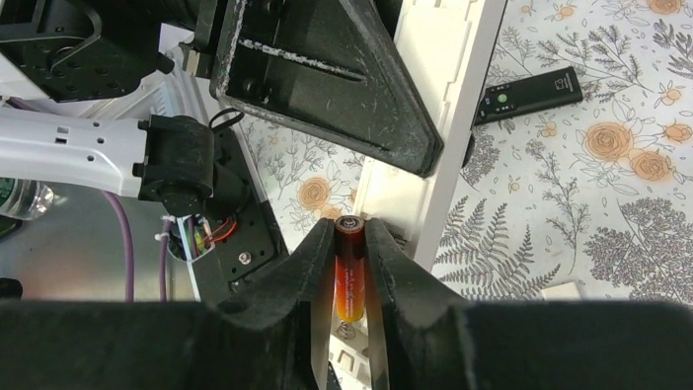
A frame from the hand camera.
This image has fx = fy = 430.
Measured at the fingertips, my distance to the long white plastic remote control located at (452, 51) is 6.7 centimetres.
